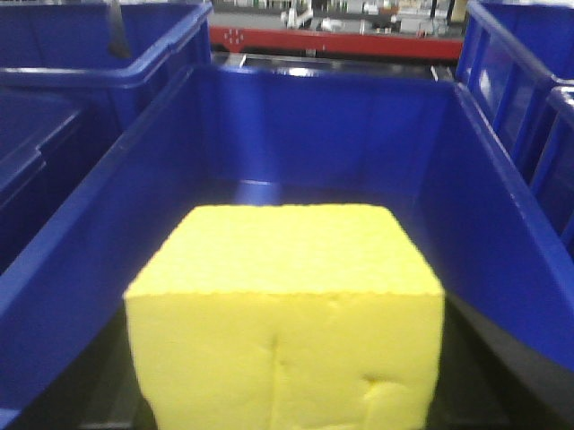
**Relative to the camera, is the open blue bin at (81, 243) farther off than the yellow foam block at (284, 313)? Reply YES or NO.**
YES.

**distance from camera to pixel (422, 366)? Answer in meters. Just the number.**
0.082

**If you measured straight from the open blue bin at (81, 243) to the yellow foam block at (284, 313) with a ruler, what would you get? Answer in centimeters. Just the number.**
29.4

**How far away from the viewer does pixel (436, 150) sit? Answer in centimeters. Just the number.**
57.6

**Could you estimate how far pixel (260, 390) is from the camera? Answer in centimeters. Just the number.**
8.1

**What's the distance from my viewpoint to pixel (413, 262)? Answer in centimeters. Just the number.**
8.6

